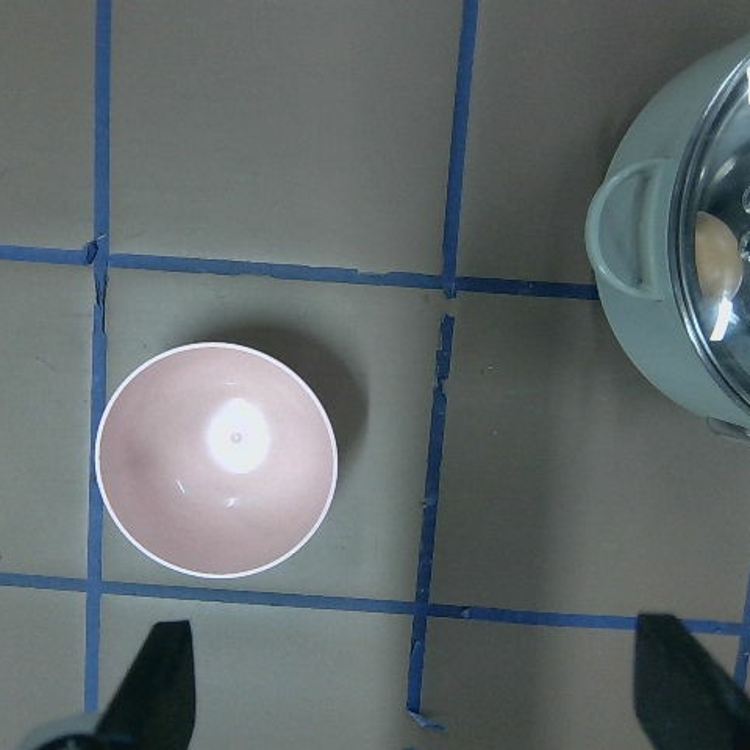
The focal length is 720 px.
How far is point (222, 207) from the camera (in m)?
0.49
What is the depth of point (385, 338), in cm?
50.0
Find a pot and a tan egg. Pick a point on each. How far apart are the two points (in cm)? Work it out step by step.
Pot: at (717, 225), depth ≈ 41.6 cm
Tan egg: at (717, 257), depth ≈ 41.4 cm
Gap in the image plane ≈ 1.8 cm
Depth gap = 41.6 - 41.4 = 0.2 cm
Distance = sqrt(gap in the image plane^2 + depth gap^2) = sqrt(1.8^2 + 0.2^2) = 1.8 cm
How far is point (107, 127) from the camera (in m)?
0.48
